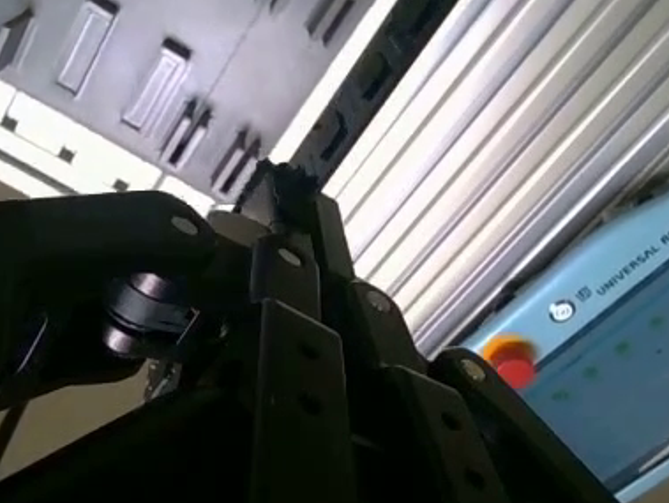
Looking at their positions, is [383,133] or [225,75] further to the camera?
[383,133]

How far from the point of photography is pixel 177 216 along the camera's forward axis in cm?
10.9

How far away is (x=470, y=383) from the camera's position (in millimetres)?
110

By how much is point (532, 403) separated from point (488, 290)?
8.9cm

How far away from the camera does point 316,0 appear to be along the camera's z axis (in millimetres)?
389

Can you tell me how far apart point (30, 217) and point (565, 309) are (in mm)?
424

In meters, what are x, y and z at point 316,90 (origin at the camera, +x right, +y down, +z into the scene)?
(-0.011, -0.097, 0.421)

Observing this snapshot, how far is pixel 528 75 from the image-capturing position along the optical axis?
0.43 m

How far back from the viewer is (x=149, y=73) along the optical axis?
39.5cm

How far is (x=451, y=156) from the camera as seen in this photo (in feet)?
1.48

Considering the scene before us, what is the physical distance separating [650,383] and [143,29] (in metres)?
0.42

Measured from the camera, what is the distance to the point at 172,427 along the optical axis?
0.259ft

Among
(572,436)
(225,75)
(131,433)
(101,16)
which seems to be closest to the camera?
(131,433)

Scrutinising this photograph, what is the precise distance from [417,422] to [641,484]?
1.838 feet

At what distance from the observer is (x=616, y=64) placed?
1.405 feet

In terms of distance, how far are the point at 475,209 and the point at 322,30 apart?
6.53 inches

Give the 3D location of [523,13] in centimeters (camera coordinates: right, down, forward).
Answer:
(10.8, -13.7, 40.9)

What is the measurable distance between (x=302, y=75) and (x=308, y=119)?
0.03 meters

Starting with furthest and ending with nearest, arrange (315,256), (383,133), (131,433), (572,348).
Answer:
1. (572,348)
2. (383,133)
3. (315,256)
4. (131,433)

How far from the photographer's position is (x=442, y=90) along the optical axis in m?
0.43

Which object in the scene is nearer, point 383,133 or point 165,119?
point 165,119

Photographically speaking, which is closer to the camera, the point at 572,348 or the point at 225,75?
the point at 225,75

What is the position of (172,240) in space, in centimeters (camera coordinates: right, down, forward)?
(-2.4, -0.2, 10.3)
